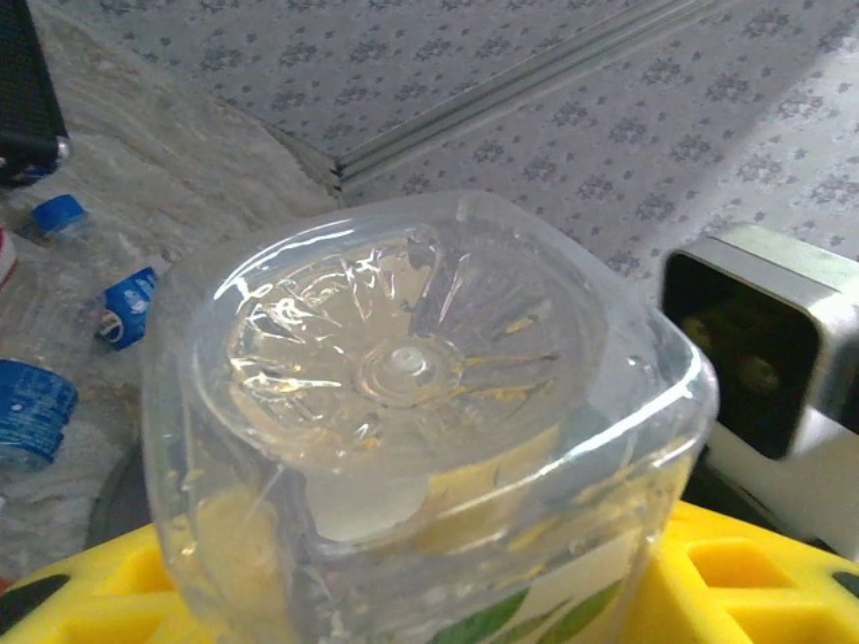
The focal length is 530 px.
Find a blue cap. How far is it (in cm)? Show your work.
Location: (61, 211)
Endpoints: (37, 224), (78, 203)
Apparent size = √((78 - 37)² + (224 - 203)²) = 46 px
True size ≈ 3.1 cm
Distance from the camera = focal length × true size / apparent size = 530 × 3.1 / 46 = 35.7 cm
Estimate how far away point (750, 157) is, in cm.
66.4
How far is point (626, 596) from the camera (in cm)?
6.2
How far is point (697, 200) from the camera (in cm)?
68.8
